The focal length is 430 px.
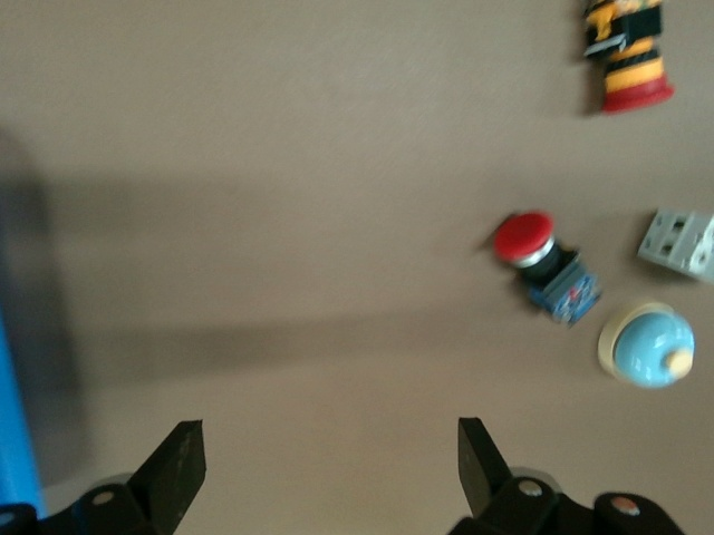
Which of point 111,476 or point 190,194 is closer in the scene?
point 190,194

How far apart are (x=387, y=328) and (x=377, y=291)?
2.8 centimetres

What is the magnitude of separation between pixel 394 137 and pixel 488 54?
0.075 metres

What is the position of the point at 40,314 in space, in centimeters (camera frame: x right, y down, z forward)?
(-17.6, 2.5, 23.7)

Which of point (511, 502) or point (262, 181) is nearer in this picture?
point (511, 502)

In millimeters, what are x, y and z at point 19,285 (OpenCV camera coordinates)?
(-183, 9, 230)

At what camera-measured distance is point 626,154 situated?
0.975ft

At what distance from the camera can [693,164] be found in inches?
12.32

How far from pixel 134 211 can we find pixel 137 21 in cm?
9.4

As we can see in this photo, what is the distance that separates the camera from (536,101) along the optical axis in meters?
0.271

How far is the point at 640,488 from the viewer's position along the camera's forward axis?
399 millimetres

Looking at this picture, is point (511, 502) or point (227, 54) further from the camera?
point (227, 54)

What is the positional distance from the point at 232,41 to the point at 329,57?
0.051 metres

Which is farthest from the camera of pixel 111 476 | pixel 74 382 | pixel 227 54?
pixel 111 476

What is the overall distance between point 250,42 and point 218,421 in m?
0.228

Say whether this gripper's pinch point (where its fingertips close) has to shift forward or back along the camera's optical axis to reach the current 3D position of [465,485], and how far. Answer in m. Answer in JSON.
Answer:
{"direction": "back", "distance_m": 0.025}

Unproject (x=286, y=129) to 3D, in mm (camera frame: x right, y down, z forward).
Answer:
(-41, -78, 241)

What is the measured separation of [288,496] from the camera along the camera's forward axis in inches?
12.13

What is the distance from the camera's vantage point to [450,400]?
31.9 cm

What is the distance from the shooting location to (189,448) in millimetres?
136

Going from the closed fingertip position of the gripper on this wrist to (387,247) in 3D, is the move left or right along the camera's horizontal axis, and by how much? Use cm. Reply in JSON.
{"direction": "right", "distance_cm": 2.9}

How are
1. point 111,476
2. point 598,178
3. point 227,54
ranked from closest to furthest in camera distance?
point 227,54, point 111,476, point 598,178

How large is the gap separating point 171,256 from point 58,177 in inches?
2.65

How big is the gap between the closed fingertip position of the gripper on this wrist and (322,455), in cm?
16.0

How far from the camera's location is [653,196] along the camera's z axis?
31.2 centimetres

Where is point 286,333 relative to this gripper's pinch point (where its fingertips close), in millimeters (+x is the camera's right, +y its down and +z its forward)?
(-36, -19, 110)

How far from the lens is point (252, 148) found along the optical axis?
9.42 inches
